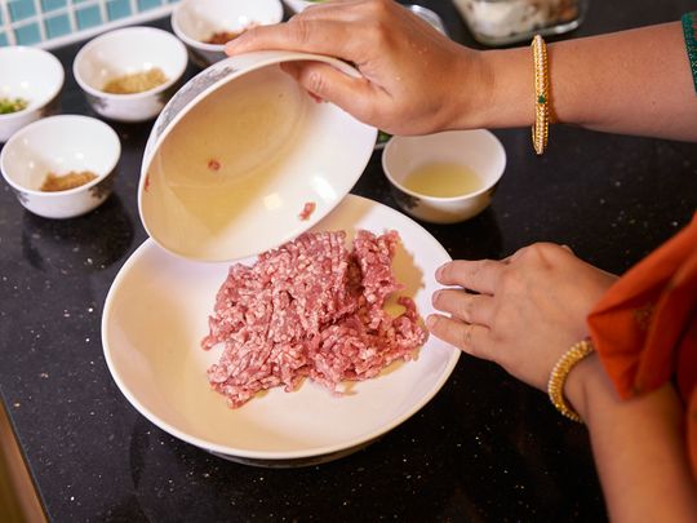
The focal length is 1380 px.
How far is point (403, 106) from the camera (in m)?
0.85
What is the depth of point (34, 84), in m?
1.09
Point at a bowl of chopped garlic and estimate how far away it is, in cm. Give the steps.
Pixel: (131, 72)
Edges: (80, 85), (186, 57)
Apparent size = √((186 − 80)² + (85 − 57)²) = 110 px
Real size ≈ 8.8 cm
Depth = focal length × real size / apparent size = 1380 × 8.8 / 110 = 110.4 cm
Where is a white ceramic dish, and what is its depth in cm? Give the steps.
Pixel: (272, 417)
Edges: (107, 358), (458, 355)
Apparent size = √((458 − 107)² + (358 − 355)²) = 351 px
Real size ≈ 22.4 cm
Depth = focal length × real size / apparent size = 1380 × 22.4 / 351 = 88.1 cm
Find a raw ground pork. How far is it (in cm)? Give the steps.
Pixel: (310, 315)
Edges: (207, 349), (400, 287)
Apparent size = √((400 − 207)² + (349 − 287)²) = 203 px
Real size ≈ 13.2 cm
Depth = focal length × real size / apparent size = 1380 × 13.2 / 203 = 89.7 cm
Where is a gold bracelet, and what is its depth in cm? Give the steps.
Pixel: (541, 94)
Edges: (538, 35), (541, 153)
Apparent size = √((541 − 538)² + (153 − 35)²) = 118 px
Real size ≈ 7.6 cm
Depth = focal length × real size / apparent size = 1380 × 7.6 / 118 = 88.9 cm
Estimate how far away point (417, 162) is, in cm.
104.0
